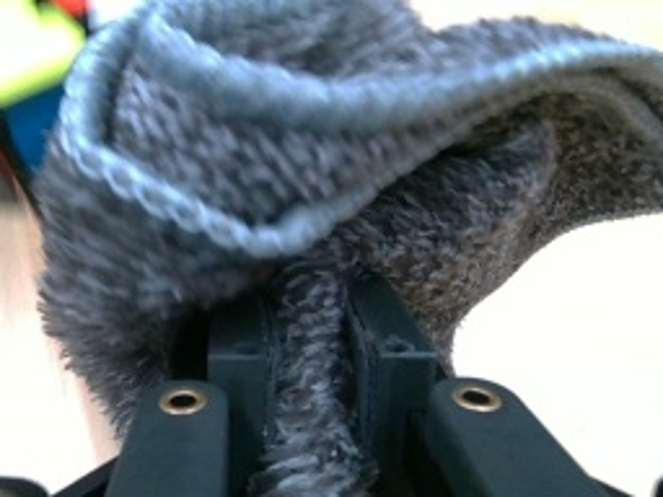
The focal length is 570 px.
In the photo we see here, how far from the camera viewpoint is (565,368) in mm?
200

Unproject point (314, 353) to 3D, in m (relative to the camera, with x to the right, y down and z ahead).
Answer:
(-0.003, 0.016, 0.083)

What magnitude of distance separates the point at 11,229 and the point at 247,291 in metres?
0.19

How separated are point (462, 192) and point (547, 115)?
0.02 meters

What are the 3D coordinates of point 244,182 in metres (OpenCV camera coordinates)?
(-0.011, -0.008, 0.072)

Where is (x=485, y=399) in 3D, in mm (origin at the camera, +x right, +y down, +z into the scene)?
(19, 19, 72)

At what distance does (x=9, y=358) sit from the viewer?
0.18m

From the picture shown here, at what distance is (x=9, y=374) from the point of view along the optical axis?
17.8cm

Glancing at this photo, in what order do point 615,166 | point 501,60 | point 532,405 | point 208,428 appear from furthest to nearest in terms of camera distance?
point 532,405 > point 615,166 > point 501,60 > point 208,428

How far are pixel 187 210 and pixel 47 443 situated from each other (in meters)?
0.14

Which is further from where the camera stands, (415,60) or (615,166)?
(615,166)

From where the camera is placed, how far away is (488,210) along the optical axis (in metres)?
0.10

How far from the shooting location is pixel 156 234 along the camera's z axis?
7.0cm

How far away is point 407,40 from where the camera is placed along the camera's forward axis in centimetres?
8.4

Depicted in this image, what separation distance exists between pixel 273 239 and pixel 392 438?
0.102 feet

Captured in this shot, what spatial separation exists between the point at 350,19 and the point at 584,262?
183mm

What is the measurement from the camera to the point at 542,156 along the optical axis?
96 mm

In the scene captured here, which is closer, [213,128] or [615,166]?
[213,128]

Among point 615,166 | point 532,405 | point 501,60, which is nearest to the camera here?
point 501,60

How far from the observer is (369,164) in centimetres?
7.7

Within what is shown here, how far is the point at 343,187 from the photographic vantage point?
0.08 m

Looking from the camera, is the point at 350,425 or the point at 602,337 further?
the point at 602,337

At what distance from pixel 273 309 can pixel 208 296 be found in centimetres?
1.1
